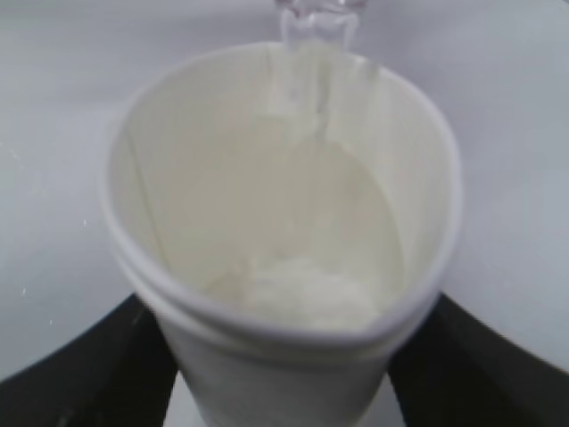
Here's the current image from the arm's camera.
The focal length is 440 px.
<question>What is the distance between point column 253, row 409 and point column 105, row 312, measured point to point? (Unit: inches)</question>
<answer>3.9 in</answer>
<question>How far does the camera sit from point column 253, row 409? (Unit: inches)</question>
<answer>3.5 in</answer>
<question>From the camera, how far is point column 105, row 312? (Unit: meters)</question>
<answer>0.167 m</answer>
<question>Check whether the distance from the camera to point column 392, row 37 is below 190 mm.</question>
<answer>No</answer>
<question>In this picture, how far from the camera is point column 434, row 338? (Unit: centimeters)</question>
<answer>8.6 cm</answer>
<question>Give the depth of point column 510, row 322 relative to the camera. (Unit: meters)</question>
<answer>0.174 m</answer>
